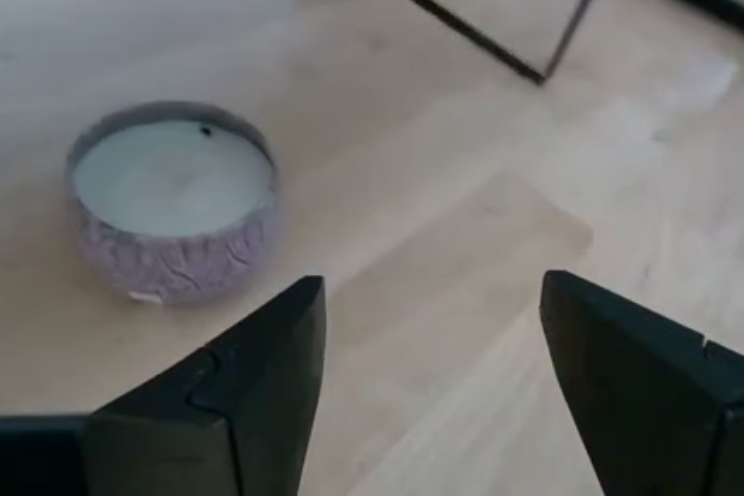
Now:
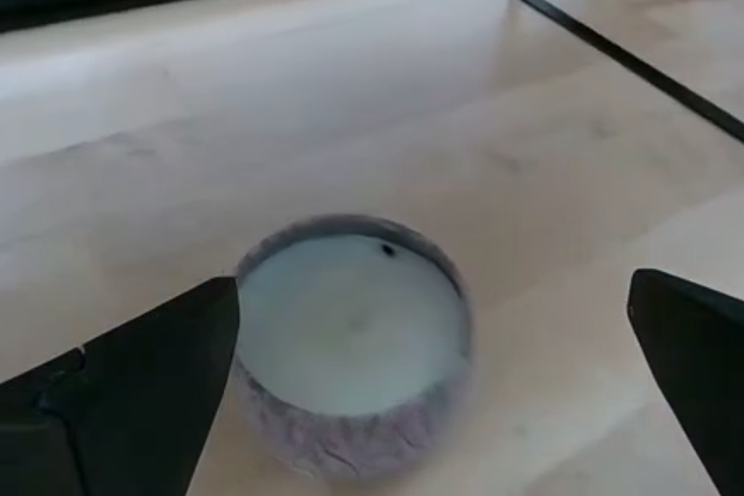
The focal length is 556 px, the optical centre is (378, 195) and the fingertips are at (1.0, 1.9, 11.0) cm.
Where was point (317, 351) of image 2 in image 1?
[154, 201]
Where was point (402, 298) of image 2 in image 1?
[220, 162]
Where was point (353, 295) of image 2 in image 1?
[179, 163]
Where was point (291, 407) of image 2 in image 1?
[137, 235]
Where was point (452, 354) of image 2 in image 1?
[263, 193]
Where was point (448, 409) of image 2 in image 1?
[265, 239]
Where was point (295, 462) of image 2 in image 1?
[144, 288]
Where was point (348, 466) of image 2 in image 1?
[190, 282]
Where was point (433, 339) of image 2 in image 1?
[248, 187]
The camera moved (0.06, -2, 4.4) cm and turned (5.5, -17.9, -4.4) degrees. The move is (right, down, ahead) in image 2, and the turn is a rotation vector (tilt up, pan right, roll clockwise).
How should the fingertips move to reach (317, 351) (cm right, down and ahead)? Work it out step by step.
Match in image 1: (154, 201)
Lens distortion: small
With the camera's turn undone = (154, 201) rotated by (-5.5, 17.9, 4.4) degrees = (336, 243)
Shift in y = 243 - 351 = -108 px
Pixels from centre = 243 - 195 = 48 px
Depth = (focal length * move down - pixels from centre * move ahead) / shift = (556 * (-2) - 48 * 4.4) / (-108) = (-1112 - 211.2) / (-108) = -1323.2 / (-108) = 12.3 cm
Right of the camera = (x - centre x) * depth / focal length = (317 - 378) * 12.3 / 556 = -1.3 cm
Down from the camera = (y - centre y) * depth / focal length = (351 - 195) * 12.3 / 556 = 3.5 cm
From the fingertips = (right, down, depth) - fingertips = (-1.3, 3.5, 12.3) - (1.0, 1.9, 11.0) = (-2.3, 1.6, 1.3) cm
Would closing now pinch that exact spot? no
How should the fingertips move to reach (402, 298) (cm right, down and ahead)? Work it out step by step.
Match in image 1: (220, 162)
Lens distortion: small
With the camera's turn undone = (220, 162) rotated by (-5.5, 17.9, 4.4) degrees = (399, 211)
Shift in y = 211 - 298 = -87 px
Pixels from centre = 211 - 195 = 16 px
Depth = (focal length * move down - pixels from centre * move ahead) / shift = (556 * (-2) - 16 * 4.4) / (-87) = (-1112 - 70.4) / (-87) = -1182.4 / (-87) = 13.6 cm
Right of the camera = (x - centre x) * depth / focal length = (402 - 378) * 13.6 / 556 = 0.6 cm
Down from the camera = (y - centre y) * depth / focal length = (298 - 195) * 13.6 / 556 = 2.5 cm
From the fingertips = (right, down, depth) - fingertips = (0.6, 2.5, 13.6) - (1.0, 1.9, 11.0) = (-0.4, 0.6, 2.6) cm
Would closing now pinch that exact spot? no
